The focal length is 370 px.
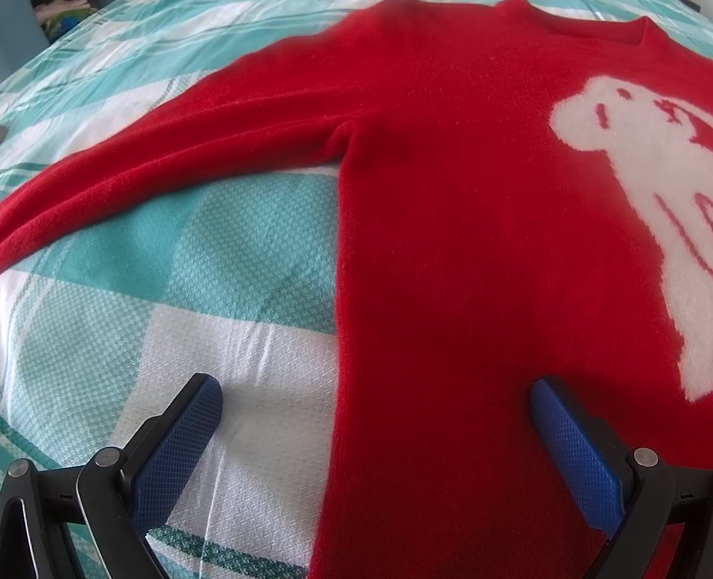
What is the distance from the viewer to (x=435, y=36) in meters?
0.192

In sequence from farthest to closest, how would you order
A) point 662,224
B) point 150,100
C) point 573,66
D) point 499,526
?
1. point 150,100
2. point 573,66
3. point 662,224
4. point 499,526

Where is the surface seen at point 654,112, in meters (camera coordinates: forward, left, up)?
(0.147, -0.177, 0.104)

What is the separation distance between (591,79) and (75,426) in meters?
0.308

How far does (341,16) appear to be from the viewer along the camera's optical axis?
0.232 metres

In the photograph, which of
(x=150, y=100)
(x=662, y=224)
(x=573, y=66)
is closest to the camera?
(x=662, y=224)

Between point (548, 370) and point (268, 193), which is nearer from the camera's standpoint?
point (548, 370)

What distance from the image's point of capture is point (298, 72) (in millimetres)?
186

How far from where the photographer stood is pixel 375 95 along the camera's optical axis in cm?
16.6

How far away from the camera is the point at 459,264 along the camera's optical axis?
112 mm

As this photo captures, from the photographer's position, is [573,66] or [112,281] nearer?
[112,281]

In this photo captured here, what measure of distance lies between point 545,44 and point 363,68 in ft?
0.437

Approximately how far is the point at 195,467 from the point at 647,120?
10.11 inches

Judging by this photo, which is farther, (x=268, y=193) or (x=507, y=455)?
(x=268, y=193)

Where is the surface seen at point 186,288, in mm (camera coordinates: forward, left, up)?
(121, 60, 0)

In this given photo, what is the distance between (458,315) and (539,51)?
20.1 centimetres

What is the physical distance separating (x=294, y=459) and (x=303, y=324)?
40 mm

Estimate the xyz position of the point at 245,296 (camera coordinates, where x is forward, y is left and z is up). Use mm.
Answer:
(117, 36, -3)

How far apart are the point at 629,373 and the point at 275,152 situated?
154mm

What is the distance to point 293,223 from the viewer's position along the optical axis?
133mm

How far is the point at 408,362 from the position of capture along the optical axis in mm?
98

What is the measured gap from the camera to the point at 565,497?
2.90 inches

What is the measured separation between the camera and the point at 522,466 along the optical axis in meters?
0.081
